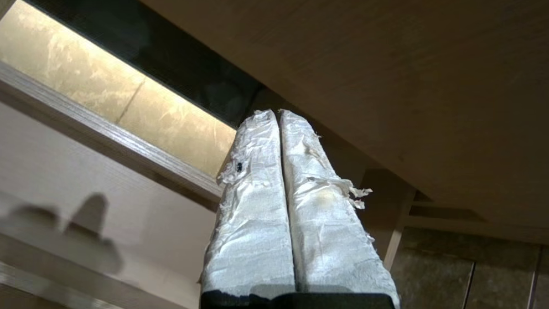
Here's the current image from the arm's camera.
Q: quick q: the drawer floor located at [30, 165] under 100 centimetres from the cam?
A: Yes
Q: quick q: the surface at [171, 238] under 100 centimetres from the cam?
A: Yes
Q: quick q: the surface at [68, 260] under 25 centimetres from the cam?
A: No
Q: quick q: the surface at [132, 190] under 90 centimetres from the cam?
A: Yes
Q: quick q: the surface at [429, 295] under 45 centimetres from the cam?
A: No
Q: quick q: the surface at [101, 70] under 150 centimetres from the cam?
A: Yes
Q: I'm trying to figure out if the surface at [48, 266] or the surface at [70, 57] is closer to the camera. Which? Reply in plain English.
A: The surface at [48, 266] is in front.
